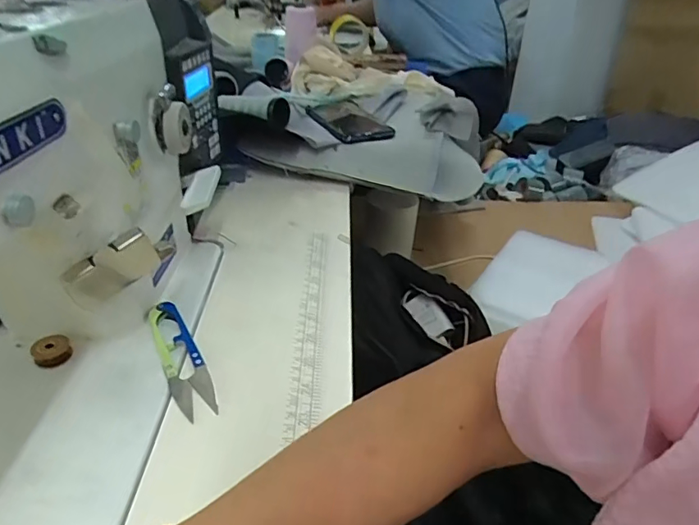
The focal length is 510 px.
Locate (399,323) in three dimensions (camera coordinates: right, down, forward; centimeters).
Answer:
(5.4, 6.7, 55.7)

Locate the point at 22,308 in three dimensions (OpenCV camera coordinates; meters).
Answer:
(-0.234, 0.033, 0.366)

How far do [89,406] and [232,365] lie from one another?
9.5 centimetres

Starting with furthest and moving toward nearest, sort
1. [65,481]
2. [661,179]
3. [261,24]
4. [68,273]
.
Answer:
[261,24], [661,179], [68,273], [65,481]

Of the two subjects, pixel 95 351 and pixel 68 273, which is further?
pixel 95 351

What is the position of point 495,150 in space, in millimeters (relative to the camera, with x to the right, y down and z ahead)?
(372, -284, 1298)

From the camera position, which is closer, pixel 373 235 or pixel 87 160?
pixel 87 160

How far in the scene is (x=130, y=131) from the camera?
0.34 m

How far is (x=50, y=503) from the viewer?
0.917ft

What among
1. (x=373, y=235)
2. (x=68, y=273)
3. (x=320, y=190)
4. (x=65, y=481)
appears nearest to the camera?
(x=65, y=481)

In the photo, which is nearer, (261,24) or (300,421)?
(300,421)

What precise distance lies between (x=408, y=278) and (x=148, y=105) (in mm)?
368

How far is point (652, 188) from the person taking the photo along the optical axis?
97.4cm

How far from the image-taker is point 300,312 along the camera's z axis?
417 millimetres

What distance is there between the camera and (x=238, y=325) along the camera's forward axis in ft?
1.31

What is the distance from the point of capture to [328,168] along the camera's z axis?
24.30 inches

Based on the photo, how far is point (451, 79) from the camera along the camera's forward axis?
141.3cm

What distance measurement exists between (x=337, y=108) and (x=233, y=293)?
1.473 feet

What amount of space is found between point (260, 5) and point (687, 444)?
170.7cm

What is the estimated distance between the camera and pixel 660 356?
0.678 ft

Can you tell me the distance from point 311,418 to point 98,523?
5.08 inches

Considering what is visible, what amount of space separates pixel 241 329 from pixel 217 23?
65.32 inches

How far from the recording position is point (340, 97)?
783 millimetres
